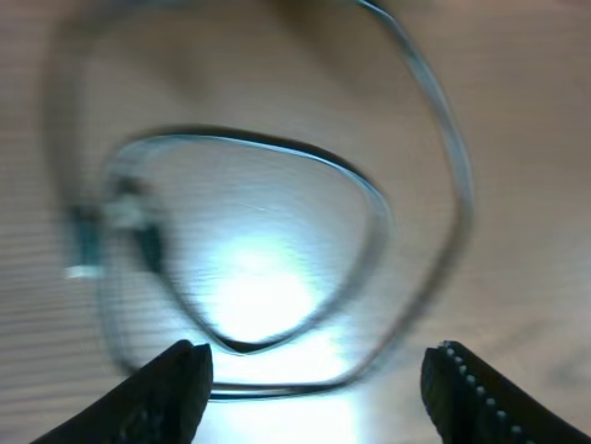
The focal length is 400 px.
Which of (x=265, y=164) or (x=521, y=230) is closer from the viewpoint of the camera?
(x=265, y=164)

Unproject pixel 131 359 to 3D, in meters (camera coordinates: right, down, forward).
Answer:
(-0.081, 0.068, 0.202)

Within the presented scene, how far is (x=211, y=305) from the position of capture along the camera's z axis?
19.9 cm

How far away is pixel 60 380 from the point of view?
0.655 ft

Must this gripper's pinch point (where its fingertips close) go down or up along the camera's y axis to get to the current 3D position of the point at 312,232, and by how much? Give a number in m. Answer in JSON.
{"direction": "up", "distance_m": 0.029}

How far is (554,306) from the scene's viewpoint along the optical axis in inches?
9.26

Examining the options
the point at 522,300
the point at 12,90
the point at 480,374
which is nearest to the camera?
the point at 480,374

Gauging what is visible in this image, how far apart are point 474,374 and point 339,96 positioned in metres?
0.13

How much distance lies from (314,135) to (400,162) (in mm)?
45

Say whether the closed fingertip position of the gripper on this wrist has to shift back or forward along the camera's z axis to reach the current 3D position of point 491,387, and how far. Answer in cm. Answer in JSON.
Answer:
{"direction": "back", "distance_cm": 2.5}

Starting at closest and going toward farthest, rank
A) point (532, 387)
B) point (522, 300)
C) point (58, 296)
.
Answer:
point (58, 296) → point (522, 300) → point (532, 387)

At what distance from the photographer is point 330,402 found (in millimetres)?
231

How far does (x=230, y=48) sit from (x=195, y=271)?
3.96 inches

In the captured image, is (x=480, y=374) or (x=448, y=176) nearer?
(x=480, y=374)

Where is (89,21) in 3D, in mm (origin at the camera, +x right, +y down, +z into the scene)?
(-78, -75, 154)

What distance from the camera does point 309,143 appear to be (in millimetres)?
181

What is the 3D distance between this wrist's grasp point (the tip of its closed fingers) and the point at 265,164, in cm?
10.7

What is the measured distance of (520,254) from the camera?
0.22 metres

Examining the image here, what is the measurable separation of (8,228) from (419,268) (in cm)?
19.2

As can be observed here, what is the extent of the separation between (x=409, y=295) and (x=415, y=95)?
4.11 inches

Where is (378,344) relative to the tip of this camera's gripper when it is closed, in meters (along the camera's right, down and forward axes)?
(0.042, 0.035, 0.128)

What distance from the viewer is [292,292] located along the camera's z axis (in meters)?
0.20

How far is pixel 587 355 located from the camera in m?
0.25

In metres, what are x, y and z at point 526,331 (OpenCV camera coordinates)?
(0.143, 0.067, 0.238)

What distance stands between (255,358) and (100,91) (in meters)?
0.14

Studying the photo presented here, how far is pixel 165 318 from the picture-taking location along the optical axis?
198mm
